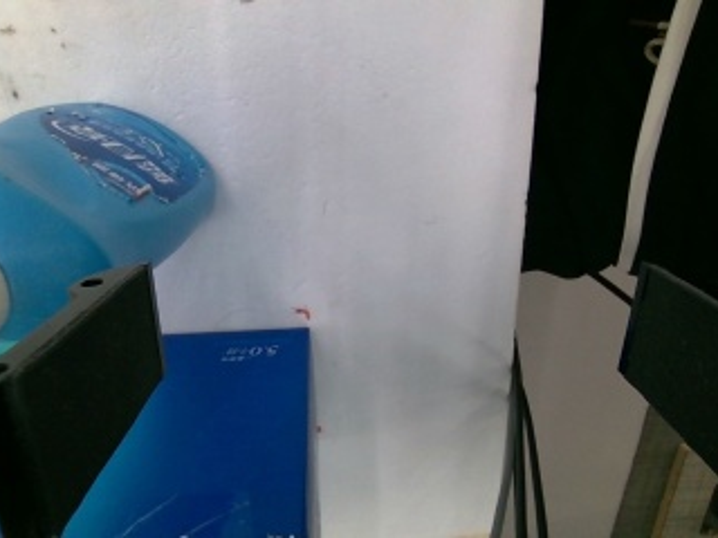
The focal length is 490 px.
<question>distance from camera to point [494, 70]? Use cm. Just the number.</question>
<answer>28.2</answer>
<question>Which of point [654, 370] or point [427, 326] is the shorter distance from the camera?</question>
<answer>point [654, 370]</answer>
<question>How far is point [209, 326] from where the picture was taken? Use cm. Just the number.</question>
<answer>32.2</answer>
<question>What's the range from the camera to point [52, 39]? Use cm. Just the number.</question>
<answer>25.5</answer>
